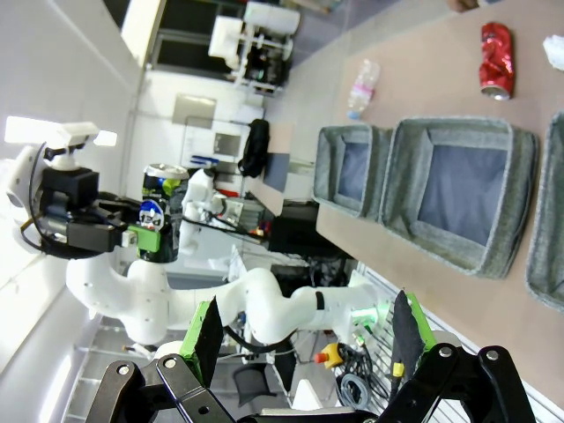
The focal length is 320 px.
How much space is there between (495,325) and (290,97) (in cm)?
474.4

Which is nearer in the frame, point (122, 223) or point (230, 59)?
point (122, 223)

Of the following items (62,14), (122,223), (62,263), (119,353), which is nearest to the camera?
(122,223)

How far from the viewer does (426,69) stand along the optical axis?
609 mm

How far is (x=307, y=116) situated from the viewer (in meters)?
3.874

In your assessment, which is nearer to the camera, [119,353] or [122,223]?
[122,223]

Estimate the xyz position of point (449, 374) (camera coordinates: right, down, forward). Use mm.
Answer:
(57, 52, 89)

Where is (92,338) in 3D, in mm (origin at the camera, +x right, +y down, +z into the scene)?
(-2309, 1477, 3344)

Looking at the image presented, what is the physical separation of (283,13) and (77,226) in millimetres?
4867

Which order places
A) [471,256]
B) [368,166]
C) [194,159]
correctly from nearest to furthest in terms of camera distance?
[471,256] < [368,166] < [194,159]

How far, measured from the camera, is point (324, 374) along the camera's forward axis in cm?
224.8

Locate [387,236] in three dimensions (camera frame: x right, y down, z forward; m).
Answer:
(0.246, 0.040, 0.717)

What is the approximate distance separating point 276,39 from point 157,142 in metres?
2.851

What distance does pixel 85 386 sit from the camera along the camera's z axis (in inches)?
102.20

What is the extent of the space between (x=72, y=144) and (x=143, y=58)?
5887 mm

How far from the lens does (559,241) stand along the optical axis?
0.292 meters

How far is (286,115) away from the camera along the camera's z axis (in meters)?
4.793

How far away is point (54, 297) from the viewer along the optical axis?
8.173 feet

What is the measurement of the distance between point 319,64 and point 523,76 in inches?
146.44

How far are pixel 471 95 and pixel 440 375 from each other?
22.29 inches

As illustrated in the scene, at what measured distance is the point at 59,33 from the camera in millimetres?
1938

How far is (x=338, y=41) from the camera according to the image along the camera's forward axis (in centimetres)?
319.3

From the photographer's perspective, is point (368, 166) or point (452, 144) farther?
point (368, 166)
